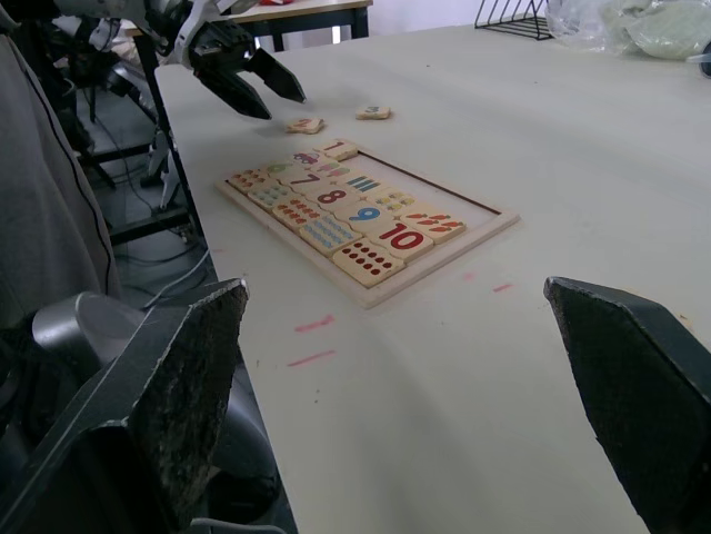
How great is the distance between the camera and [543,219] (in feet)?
0.925

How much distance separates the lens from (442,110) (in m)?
0.467

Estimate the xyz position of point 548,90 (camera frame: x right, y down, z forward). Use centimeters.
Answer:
(22.6, -19.7, 49.6)

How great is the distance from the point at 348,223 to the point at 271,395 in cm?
13.4

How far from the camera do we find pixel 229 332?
0.090 metres

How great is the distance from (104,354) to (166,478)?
1.249ft

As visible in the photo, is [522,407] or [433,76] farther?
[433,76]

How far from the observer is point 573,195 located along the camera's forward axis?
11.94 inches

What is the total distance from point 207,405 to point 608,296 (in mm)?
76

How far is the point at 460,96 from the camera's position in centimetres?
50.1

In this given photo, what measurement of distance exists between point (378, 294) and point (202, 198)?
0.610 feet

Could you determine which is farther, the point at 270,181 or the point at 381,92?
the point at 381,92

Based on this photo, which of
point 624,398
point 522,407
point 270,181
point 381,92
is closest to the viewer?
point 624,398

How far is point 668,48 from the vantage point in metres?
0.550

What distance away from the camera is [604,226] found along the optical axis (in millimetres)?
270

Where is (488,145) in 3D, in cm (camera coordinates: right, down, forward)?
(12.0, -10.3, 38.4)

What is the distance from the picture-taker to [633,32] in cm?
57.1

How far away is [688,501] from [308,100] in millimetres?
531

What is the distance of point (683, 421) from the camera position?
6.0 centimetres

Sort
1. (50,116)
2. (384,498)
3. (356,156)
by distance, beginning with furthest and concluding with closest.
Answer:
(50,116)
(356,156)
(384,498)

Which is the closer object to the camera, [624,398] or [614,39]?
[624,398]

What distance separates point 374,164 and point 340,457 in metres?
0.260

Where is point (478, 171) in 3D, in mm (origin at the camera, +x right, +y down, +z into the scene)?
(100, -71, 344)
